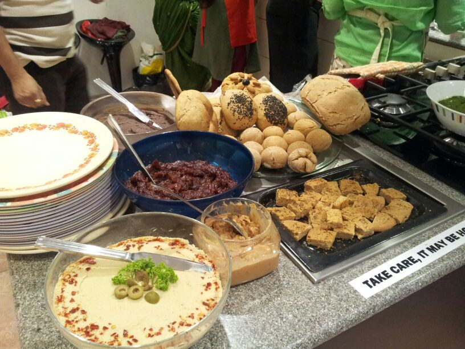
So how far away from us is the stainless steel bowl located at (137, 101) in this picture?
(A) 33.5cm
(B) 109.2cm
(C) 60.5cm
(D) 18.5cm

B

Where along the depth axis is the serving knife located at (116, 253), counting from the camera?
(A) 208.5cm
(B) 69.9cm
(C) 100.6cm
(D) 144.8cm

B

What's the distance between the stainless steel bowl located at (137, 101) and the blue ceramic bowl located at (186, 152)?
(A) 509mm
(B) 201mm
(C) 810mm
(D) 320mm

B

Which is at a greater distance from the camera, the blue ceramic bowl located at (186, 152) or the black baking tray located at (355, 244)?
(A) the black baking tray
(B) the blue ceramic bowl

B

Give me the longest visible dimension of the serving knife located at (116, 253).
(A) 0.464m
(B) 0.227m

B

